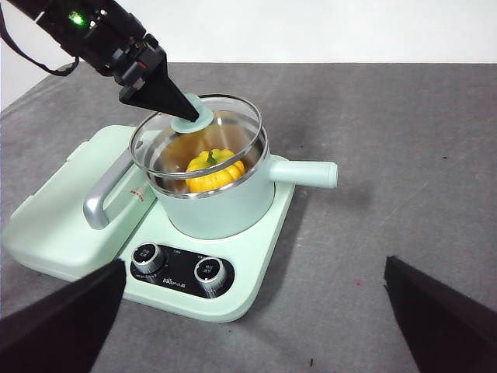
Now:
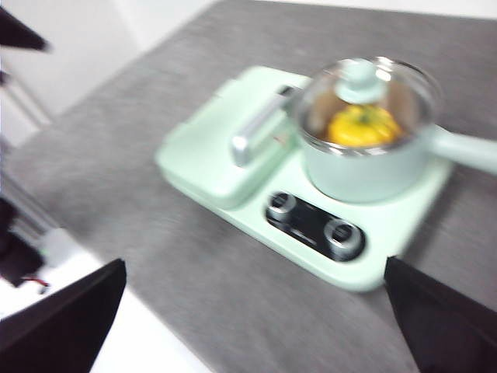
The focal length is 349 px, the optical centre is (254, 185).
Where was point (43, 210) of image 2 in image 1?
out of view
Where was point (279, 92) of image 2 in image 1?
[128, 147]
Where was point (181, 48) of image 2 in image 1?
[25, 117]
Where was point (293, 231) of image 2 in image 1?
[162, 280]
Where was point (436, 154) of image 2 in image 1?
[276, 179]
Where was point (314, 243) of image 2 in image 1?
[185, 287]
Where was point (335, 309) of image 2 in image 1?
[218, 347]
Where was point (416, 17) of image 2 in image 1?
[251, 66]
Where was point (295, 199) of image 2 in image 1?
[160, 247]
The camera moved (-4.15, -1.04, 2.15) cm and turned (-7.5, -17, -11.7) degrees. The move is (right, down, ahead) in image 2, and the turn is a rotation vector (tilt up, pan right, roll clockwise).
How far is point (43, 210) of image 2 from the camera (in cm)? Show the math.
Match in image 1: out of view, so can't triangulate
Depth by eye ≈ 63.6 cm
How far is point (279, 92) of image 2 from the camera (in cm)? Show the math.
Match in image 1: (128, 147)
Lens distortion: small
Corrected for the turn = (128, 147) rotated by (7.5, 17, 11.7) degrees = (249, 89)
Disparity in x = 249 - 279 = -30 px
Pixels from centre = 249 - 254 = -5 px
Depth = (focal length * move right - pixels from centre * move ahead) / disparity = (349 * (-4.15) - (-5) * 2.15) / (-30) = (-1448.35 - (-10.75)) / (-30) = -1437.6 / (-30) = 47.9 cm
